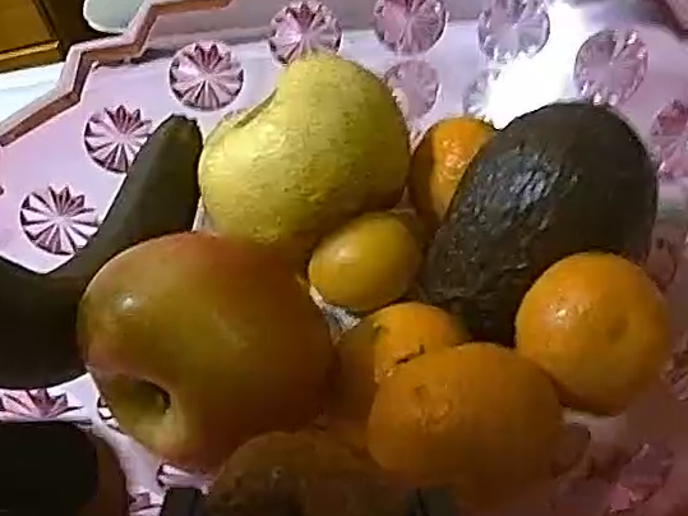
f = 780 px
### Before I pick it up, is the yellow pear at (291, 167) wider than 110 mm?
no

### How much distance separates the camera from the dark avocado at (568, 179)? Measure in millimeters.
200

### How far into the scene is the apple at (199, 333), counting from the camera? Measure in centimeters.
18.2

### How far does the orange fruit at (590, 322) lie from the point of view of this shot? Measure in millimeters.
176

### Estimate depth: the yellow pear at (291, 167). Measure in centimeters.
23.6

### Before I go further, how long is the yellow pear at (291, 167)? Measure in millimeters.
71

